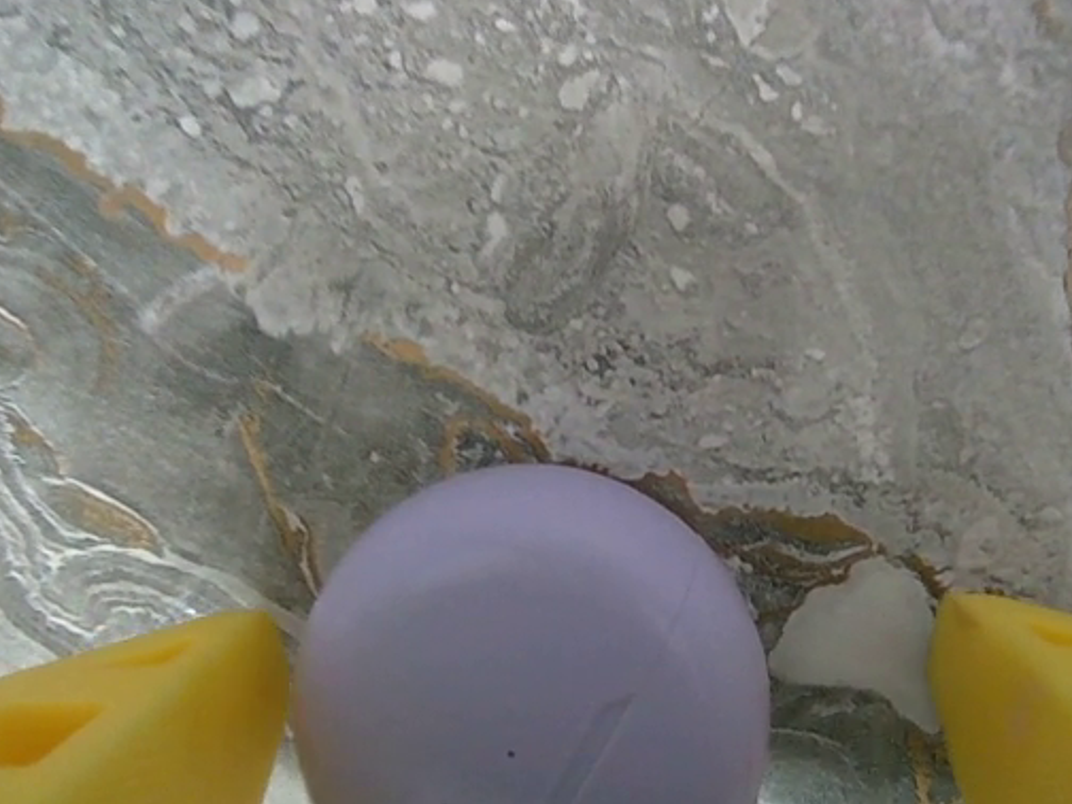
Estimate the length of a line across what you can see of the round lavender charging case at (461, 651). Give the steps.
True span ≈ 4.6 cm
Edges: (300, 651), (762, 651)
Span in the image = 762 - 300 = 462 px
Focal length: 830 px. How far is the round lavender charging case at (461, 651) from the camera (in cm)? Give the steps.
Distance = focal length × true span / span in the image = 830 × 4.6 / 462 = 8.3 cm
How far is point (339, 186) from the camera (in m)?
0.097
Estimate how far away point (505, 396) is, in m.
0.097
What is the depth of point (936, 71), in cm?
9.2
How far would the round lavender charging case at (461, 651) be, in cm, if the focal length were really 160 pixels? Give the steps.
Distance = focal length × true span / span in the image = 160 × 4.6 / 462 = 1.6 cm
